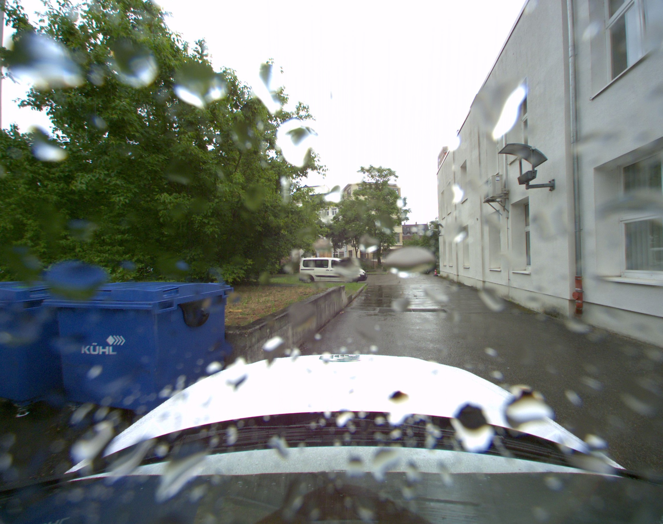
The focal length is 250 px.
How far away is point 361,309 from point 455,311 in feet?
9.37

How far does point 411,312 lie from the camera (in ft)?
24.2

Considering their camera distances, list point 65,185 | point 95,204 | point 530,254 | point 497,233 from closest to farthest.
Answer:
point 65,185, point 95,204, point 530,254, point 497,233

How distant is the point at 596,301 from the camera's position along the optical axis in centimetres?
519

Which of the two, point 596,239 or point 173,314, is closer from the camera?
point 173,314

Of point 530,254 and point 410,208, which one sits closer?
point 530,254

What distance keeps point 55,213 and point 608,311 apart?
1188cm

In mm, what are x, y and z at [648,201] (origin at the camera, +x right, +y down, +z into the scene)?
(5987, -1113, 4757)

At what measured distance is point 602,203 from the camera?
5.20 m

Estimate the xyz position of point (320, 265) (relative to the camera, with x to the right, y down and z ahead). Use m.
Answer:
(-1.11, 0.34, 17.93)

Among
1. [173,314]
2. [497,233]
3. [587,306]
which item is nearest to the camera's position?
[173,314]

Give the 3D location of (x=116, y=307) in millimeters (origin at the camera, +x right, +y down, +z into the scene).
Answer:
(-1899, 401, 2144)

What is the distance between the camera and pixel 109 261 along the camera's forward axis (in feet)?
17.7

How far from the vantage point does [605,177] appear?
5.18 meters

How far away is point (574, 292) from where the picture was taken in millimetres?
5570

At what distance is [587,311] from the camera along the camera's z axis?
5484 mm

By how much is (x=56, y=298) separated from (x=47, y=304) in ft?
0.99

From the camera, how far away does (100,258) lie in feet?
16.5

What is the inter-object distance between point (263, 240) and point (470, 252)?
34.9ft

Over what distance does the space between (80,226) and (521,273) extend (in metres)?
12.0

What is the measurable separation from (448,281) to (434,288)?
4.06m

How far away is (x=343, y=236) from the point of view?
35205 millimetres

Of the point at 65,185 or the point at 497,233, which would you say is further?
the point at 497,233
